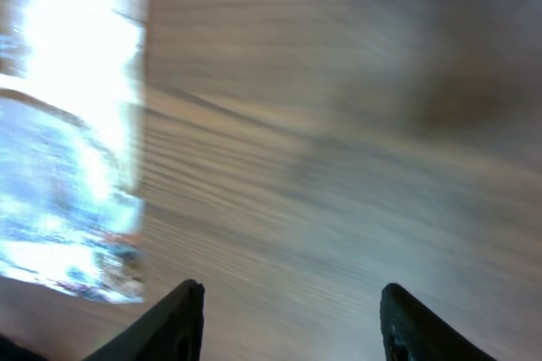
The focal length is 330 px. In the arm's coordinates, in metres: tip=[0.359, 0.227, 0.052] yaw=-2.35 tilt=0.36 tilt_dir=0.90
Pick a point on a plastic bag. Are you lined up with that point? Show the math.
Plastic bag: pixel (63, 44)
Where the gripper would land: (346, 202)
Offset right in the picture ≈ -0.138 m
Offset up in the picture ≈ 0.062 m
Picture right, in the arm's axes = (cos(yaw), sin(yaw)) = (cos(-2.35), sin(-2.35)) = (-0.703, -0.711)
Picture up, in the arm's axes = (-sin(yaw), cos(yaw)) = (0.711, -0.703)
Move = offset right · picture right + offset up · picture up = -0.138 · (-0.703, -0.711) + 0.062 · (0.711, -0.703) = (0.141, 0.055) m
Goal = tip + move = (0.359, 0.227) + (0.141, 0.055) = (0.500, 0.282) m
Length of the move = √(0.141² + 0.055²) = 0.151 m
Lined up (within 0.02 m)? 0.151 ≥ 0.02, so no
